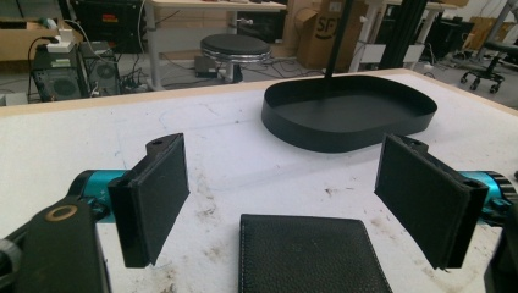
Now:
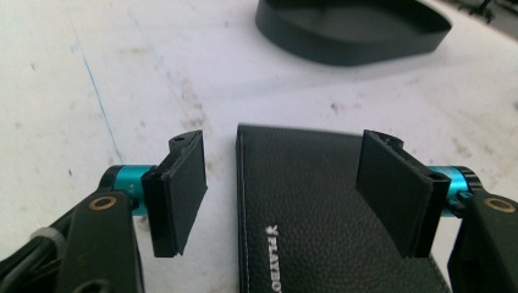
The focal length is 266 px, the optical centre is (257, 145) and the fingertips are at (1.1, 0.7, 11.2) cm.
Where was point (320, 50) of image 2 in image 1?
[315, 141]
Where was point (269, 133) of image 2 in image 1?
[268, 221]
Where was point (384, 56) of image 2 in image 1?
[375, 140]
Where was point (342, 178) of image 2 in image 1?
[329, 260]
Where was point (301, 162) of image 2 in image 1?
[293, 247]
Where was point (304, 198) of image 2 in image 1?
[295, 281]
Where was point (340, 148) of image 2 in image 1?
[328, 232]
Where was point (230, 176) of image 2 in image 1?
[233, 260]
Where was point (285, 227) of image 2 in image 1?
out of view
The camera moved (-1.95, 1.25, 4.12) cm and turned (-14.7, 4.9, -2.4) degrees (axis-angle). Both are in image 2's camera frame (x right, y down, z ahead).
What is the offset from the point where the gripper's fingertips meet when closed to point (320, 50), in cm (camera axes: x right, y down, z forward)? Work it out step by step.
In image 1: (315, 141)
Lens distortion: small
Without the rotation = (315, 141) rotated by (14.7, -4.9, 2.4) degrees = (295, 74)
Parallax in x = 295 - 320 = -25 px
Pixels from centre = 295 - 257 = 38 px
Depth = (focal length * move right - pixels from centre * move ahead) / parallax = (266 * (-1.95) - 38 * 4.12) / (-25) = (-518.7 - 156.56) / (-25) = -675.26 / (-25) = 27.0 cm
Right of the camera = (x - centre x) * depth / focal length = (320 - 257) * 27.0 / 266 = 6.4 cm
Down from the camera = (y - centre y) * depth / focal length = (50 - 145) * 27.0 / 266 = -9.6 cm
Offset = (right, down, depth) - fingertips = (6.4, -9.6, 27.0) - (1.1, 0.7, 11.2) = (5.3, -10.3, 15.8) cm
Between the fingers? no
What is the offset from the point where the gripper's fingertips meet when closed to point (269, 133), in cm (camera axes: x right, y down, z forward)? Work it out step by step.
In image 1: (268, 221)
Lens distortion: small
Without the rotation = (268, 221) rotated by (14.7, -4.9, 2.4) degrees = (243, 151)
Parallax in x = 243 - 269 = -26 px
Pixels from centre = 243 - 257 = -14 px
Depth = (focal length * move right - pixels from centre * move ahead) / parallax = (266 * (-1.95) - (-14) * 4.12) / (-26) = (-518.7 - (-57.68)) / (-26) = -461.02 / (-26) = 17.7 cm
Right of the camera = (x - centre x) * depth / focal length = (269 - 257) * 17.7 / 266 = 0.8 cm
Down from the camera = (y - centre y) * depth / focal length = (133 - 145) * 17.7 / 266 = -0.8 cm
Offset = (right, down, depth) - fingertips = (0.8, -0.8, 17.7) - (1.1, 0.7, 11.2) = (-0.3, -1.5, 6.5) cm
Between the fingers? no
